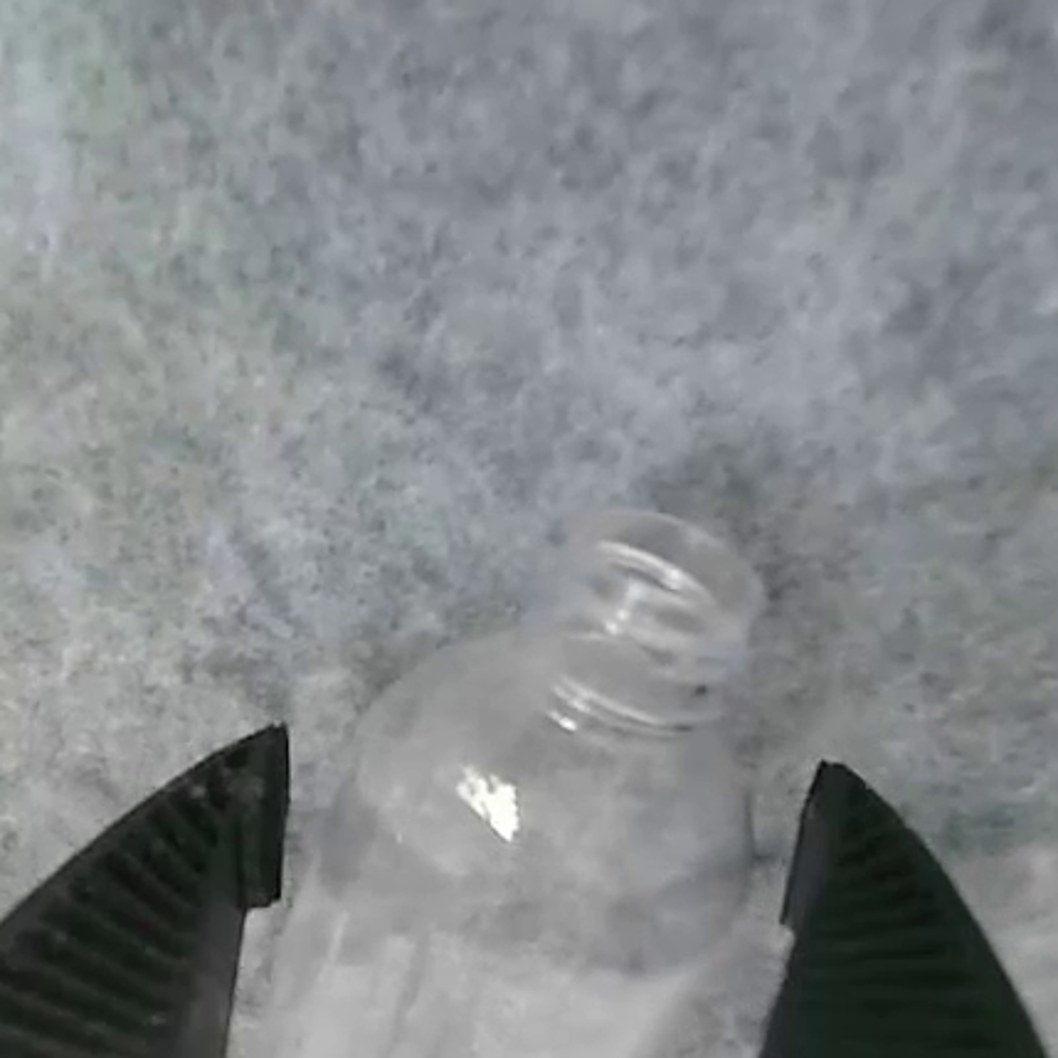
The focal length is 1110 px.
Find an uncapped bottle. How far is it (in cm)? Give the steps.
Position in the image: (543, 864)
Edges: (333, 809), (718, 948)
Size in pixels = sqrt((718 - 333)^2 + (948 - 809)^2) = 409 px
Actual size: about 5.1 cm
Depth = focal length * actual size / size in pixels = 1110 * 5.1 / 409 = 13.8 cm
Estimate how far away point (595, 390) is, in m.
0.113
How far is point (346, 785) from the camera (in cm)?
13.5
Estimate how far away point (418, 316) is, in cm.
11.1
